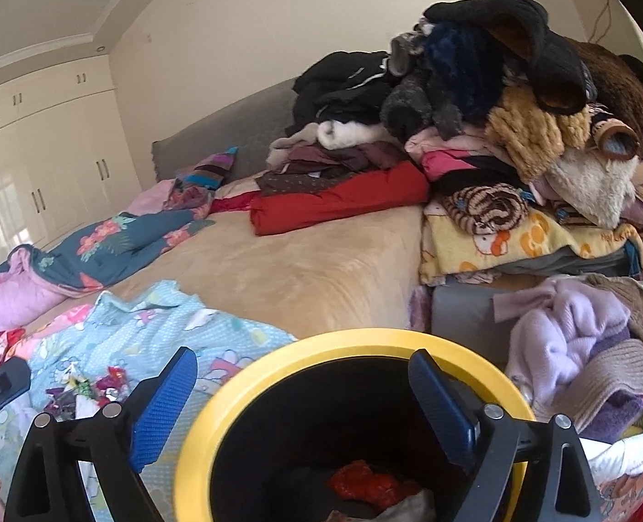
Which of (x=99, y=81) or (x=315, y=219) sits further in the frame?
(x=99, y=81)

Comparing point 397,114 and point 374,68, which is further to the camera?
point 374,68

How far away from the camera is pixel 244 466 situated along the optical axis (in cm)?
20.4

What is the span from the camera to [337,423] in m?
0.289

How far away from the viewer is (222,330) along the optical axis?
1.143 ft

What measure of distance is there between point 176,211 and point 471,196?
111.3cm

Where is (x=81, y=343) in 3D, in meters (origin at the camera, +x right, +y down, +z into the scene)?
(-0.462, 0.154, 0.377)

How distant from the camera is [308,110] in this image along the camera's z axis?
0.942 metres

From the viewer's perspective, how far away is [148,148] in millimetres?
2287

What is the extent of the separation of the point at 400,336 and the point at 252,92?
6.153ft

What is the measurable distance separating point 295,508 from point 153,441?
0.337 meters

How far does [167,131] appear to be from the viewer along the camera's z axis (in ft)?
6.801

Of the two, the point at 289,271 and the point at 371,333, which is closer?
the point at 371,333

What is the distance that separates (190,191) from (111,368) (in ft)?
3.769

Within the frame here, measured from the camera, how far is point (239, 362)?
30.9 centimetres

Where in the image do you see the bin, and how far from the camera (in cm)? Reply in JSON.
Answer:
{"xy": [195, 434], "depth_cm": 17.3}

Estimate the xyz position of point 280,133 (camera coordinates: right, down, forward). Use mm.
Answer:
(-216, -699, 1414)

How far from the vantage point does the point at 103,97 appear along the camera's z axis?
1991 millimetres
